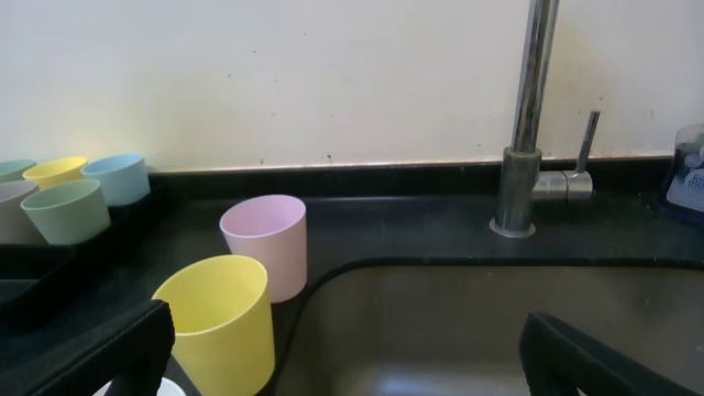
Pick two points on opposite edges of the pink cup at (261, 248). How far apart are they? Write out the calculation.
Physical size ≈ 6.6 cm
Opposite edges: (230, 248), (306, 248)
Size in the image = 306 - 230 = 76 px
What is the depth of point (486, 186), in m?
0.472
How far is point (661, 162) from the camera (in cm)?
44.4
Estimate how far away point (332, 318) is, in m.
0.317
